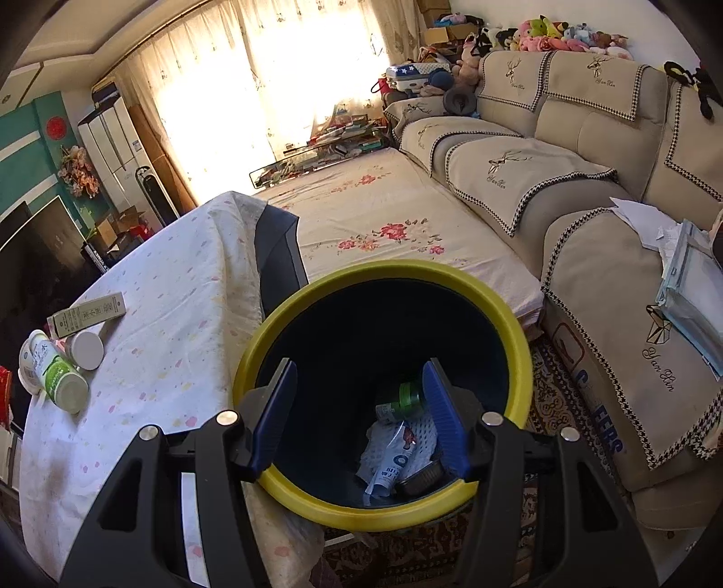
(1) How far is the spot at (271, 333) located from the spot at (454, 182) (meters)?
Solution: 1.145
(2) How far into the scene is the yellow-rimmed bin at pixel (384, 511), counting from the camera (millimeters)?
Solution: 120
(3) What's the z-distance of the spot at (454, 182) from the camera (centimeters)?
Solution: 111.8
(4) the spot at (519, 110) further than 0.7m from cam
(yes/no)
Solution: yes
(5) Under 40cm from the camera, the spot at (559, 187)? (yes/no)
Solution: no
